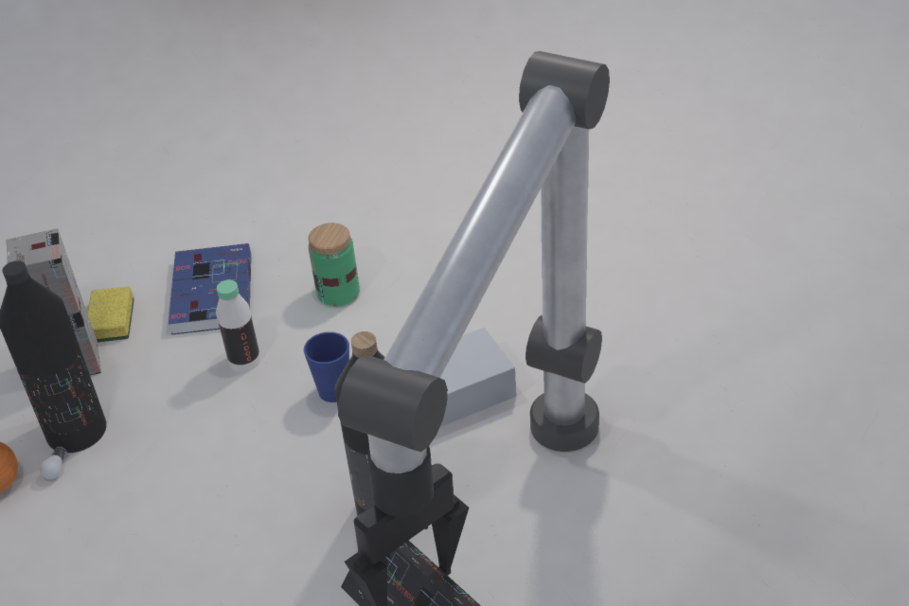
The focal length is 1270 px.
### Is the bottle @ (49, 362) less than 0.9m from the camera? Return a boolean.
false

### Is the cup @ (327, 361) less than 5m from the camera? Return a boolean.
true

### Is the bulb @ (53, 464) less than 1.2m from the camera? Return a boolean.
false

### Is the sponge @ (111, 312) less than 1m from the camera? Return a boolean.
false

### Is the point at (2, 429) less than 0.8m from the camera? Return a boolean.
false

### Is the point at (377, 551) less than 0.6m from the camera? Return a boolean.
false

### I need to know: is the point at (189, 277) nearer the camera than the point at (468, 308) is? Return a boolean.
false

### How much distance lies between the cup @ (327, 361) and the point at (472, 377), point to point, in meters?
0.23

